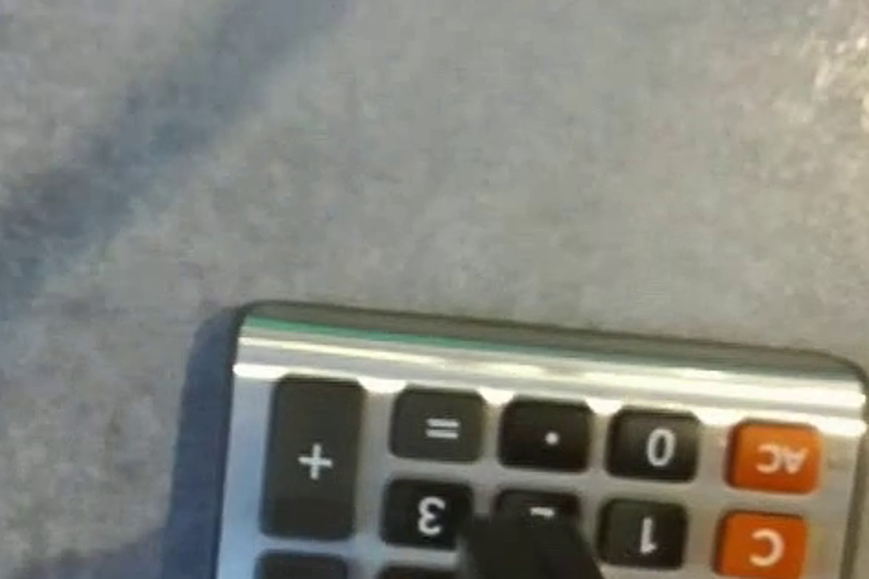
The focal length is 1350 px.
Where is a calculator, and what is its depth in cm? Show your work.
Location: (419, 423)
Endpoints: (219, 500), (848, 553)
Size in pixels = sqrt((848 - 219)**2 + (553 - 500)**2) = 631 px
Physical size ~ 10.1 cm
Depth = focal length * physical size / size in pixels = 1350 * 10.1 / 631 = 21.6 cm
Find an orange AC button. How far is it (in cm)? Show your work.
Location: (779, 450)
Endpoints: (731, 452), (821, 462)
Size in pixels = sqrt((821 - 731)**2 + (462 - 452)**2) = 91 px
Physical size ~ 1.4 cm
Depth = focal length * physical size / size in pixels = 1350 * 1.4 / 91 = 20.8 cm
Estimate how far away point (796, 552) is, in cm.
21.6
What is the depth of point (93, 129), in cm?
21.6
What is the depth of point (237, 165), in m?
0.217
